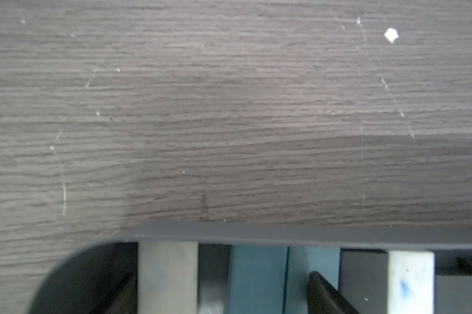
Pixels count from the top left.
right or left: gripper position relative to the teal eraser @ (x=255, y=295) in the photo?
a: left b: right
a: left
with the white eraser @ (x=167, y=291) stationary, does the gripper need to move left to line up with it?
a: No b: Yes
b: Yes
